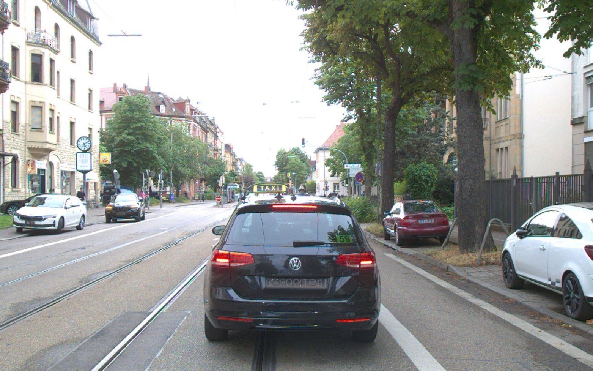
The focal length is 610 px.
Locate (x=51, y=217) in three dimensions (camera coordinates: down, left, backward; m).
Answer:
(1.20, 9.76, -24.34)

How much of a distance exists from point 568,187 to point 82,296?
15066mm

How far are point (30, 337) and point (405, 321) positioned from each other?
4.33 metres

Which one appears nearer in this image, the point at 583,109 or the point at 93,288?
the point at 93,288

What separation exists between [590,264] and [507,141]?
108ft

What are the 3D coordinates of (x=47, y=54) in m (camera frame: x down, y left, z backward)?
(-8.77, 17.49, -43.05)

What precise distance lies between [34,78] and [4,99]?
6865mm

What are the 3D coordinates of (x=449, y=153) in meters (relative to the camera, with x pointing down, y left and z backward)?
(-2.29, -11.34, -45.44)

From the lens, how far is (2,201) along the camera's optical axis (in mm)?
38332

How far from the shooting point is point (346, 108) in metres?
39.9

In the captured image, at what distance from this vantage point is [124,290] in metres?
9.58

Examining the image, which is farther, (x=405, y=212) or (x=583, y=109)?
(x=583, y=109)

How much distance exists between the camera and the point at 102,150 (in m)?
65.5

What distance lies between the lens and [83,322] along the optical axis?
7.24 m

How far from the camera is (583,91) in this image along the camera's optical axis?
29.5 meters

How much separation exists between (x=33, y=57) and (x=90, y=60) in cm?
1522

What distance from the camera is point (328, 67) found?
34.3 meters

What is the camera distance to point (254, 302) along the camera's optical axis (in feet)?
17.9

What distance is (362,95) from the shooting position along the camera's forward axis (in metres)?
36.8

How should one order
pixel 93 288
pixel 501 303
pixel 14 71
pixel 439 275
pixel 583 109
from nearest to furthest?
pixel 501 303 < pixel 93 288 < pixel 439 275 < pixel 583 109 < pixel 14 71

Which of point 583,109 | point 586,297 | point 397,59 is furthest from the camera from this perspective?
point 583,109

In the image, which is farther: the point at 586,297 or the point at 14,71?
the point at 14,71

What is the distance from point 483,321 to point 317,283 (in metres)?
3.31
